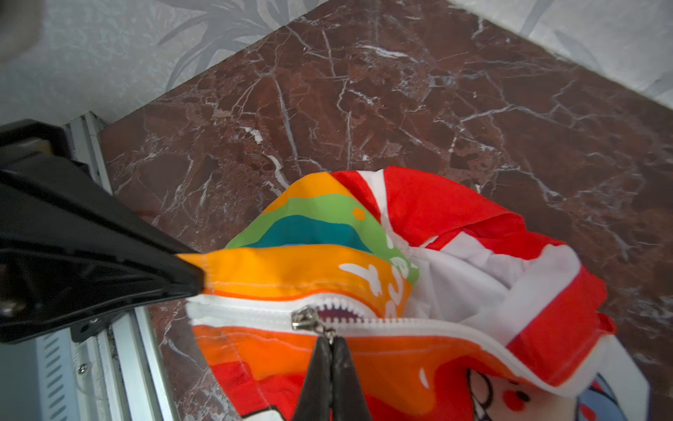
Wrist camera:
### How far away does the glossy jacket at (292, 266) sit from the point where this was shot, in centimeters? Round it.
It's about 11 centimeters away.

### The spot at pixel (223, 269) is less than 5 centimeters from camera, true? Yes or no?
No.

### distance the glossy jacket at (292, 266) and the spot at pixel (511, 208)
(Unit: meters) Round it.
Just about 0.31 meters.

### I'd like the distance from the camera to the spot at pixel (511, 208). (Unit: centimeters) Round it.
Close to 29 centimeters.

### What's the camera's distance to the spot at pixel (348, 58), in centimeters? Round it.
Approximately 45 centimeters.

